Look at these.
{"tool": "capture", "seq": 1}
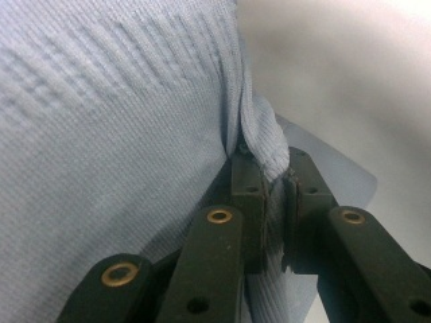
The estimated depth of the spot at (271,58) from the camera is 18.6 centimeters.
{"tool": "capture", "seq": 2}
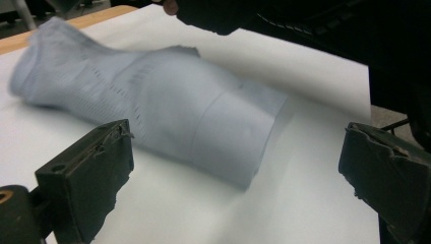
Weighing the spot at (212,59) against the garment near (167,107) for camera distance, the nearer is the garment near (167,107).
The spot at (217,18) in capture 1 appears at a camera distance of 10.5 centimeters.
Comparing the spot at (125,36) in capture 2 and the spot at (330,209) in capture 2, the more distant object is the spot at (125,36) in capture 2.
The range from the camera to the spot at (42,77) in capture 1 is 8.0 centimeters.
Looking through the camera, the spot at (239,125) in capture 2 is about 18.9 centimeters away.
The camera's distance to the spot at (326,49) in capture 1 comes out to 19.4 centimeters.
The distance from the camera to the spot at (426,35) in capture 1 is 21.0 centimeters.
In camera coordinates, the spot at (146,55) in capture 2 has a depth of 23.6 centimeters.
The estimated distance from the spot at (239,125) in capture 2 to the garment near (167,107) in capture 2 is 6.6 centimeters.
